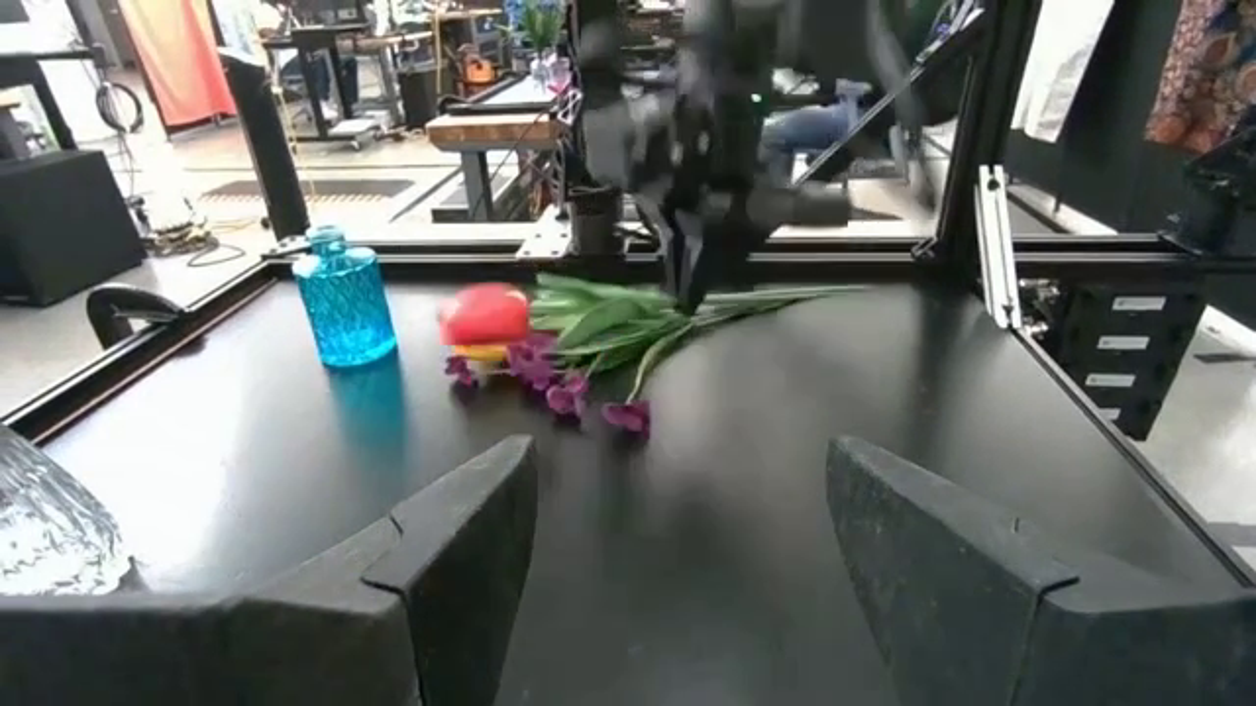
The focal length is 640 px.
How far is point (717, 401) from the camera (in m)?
0.459
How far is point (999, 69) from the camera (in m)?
0.543
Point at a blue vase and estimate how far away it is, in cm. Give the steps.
Location: (338, 271)
Edge pixels: (323, 227), (365, 362)
Apparent size = √((365 - 323)² + (362 - 227)²) = 141 px
True size ≈ 11.2 cm
Depth = focal length · true size / apparent size = 640 · 11.2 / 141 = 50.8 cm
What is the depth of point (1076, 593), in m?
0.058
